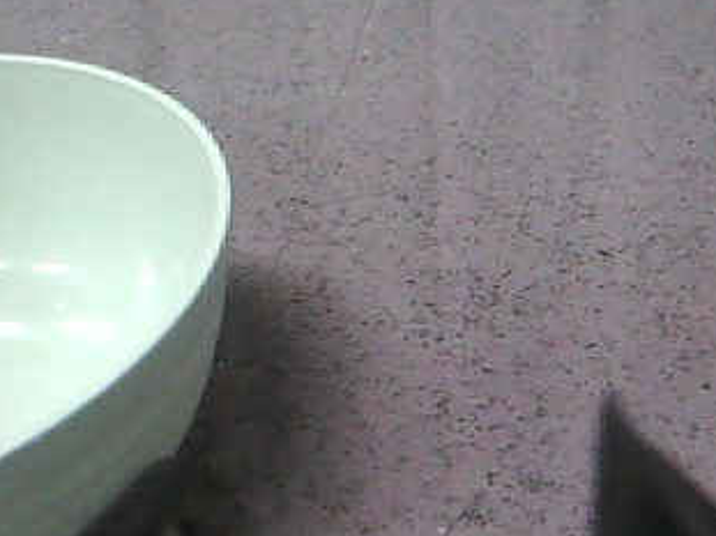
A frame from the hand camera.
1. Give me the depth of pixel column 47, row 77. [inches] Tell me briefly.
The distance from the camera to pixel column 47, row 77 is 14 inches.
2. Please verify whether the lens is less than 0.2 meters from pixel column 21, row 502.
yes
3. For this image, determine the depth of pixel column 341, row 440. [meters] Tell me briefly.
Pixel column 341, row 440 has a depth from the camera of 0.36 meters.
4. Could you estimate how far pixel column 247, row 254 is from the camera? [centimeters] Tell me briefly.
Seen from the camera, pixel column 247, row 254 lies at a depth of 43 centimeters.
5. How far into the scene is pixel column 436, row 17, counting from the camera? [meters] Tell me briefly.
From the viewpoint of this photo, pixel column 436, row 17 is 0.58 meters away.
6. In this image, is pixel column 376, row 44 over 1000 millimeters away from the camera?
no
